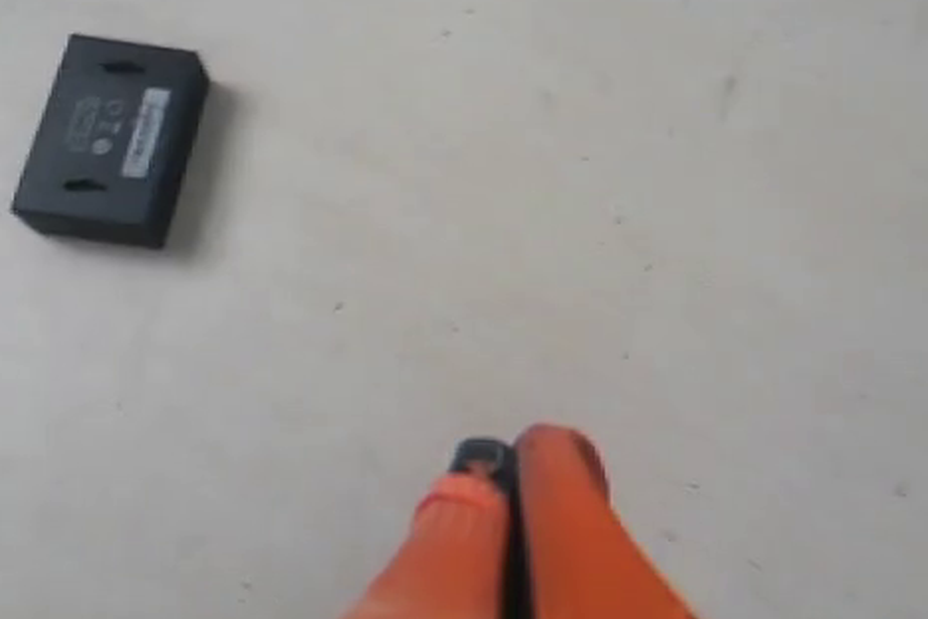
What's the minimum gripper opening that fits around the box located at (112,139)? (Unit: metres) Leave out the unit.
0.060
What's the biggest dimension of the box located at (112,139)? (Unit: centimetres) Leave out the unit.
8.5
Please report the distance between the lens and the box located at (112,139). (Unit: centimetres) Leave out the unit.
39.7
